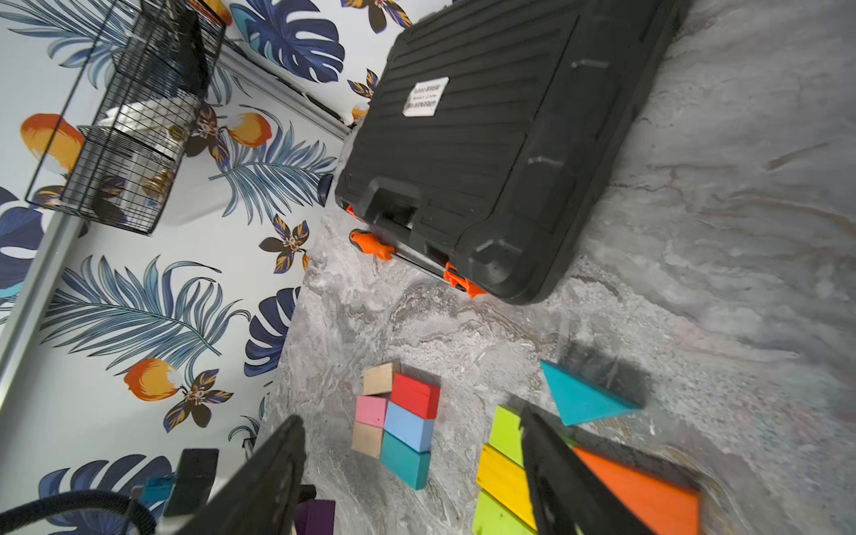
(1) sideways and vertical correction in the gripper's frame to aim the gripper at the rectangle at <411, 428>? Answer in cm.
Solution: To line the gripper up with the rectangle at <411, 428> in its own frame, it should move 0.5 centimetres left and 19.3 centimetres down.
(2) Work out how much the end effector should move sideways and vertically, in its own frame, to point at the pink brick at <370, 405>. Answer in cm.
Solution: In the tool frame, pointing the fingers straight at the pink brick at <370, 405> calls for a shift of 5.7 centimetres left and 22.3 centimetres down.
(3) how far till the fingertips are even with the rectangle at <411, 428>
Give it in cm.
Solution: Looks like 14.2 centimetres.
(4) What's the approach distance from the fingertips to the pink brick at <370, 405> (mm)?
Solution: Something like 192 millimetres.
